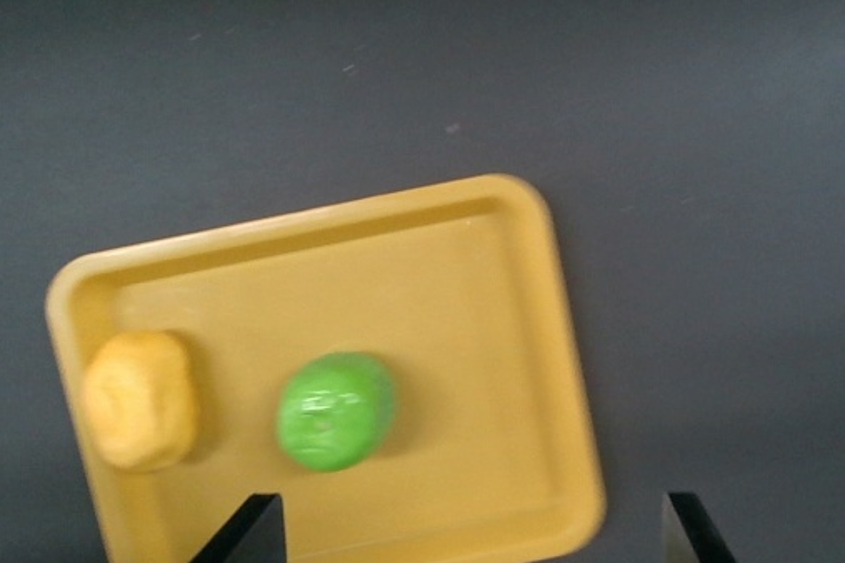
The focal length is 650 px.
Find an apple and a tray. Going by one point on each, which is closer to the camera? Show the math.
Apple: pixel (335, 412), depth ≈ 37.0 cm
Tray: pixel (500, 305), depth ≈ 44.9 cm
Depths: 37.0 < 44.9
Closer: apple
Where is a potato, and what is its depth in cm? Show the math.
Location: (139, 398)
Opposite edges: (140, 332), (140, 472)
Span in pixels = 472 − 332 = 140 px
Actual span ≈ 8.7 cm
Distance = focal length × actual span / span in pixels = 650 × 8.7 / 140 = 40.4 cm
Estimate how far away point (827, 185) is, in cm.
45.9
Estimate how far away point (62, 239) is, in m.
0.435
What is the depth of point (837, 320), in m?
0.467
